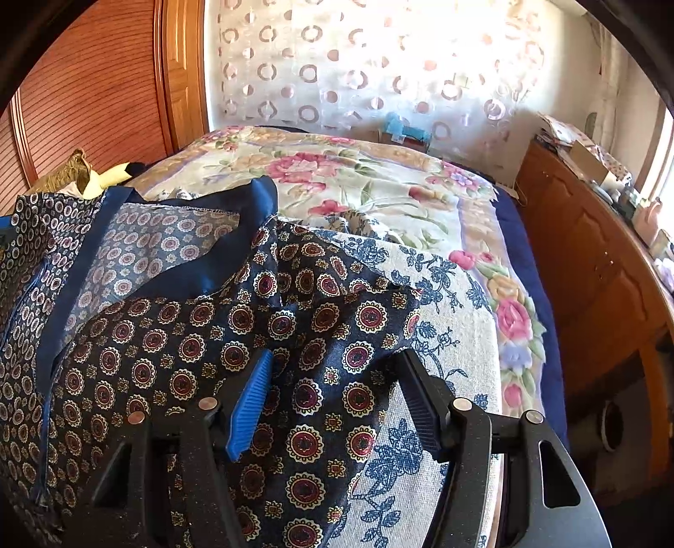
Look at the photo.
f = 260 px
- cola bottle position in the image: Not visible.
- depth at the blue-flowered cloth seen at (430, 304) (centimeters): 17.2
- less depth (the floral bedspread seen at (379, 190) vs the point at (496, 124)): floral bedspread seen at (379, 190)
